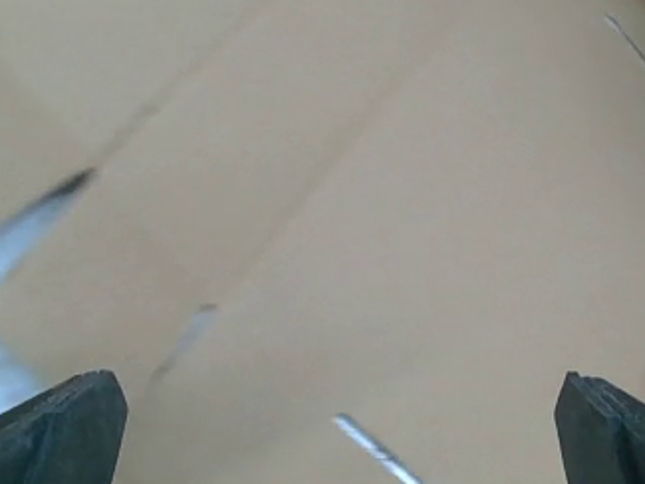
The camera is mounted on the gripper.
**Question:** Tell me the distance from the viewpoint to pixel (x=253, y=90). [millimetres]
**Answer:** That's 297 mm.

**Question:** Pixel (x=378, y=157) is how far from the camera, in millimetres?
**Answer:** It's roughly 315 mm from the lens.

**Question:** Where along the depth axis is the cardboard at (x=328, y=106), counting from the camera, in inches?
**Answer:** The camera is 12.2 in from the cardboard at (x=328, y=106).

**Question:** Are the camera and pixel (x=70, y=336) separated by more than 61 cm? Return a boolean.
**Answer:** False

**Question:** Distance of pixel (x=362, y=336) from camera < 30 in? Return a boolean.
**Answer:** True

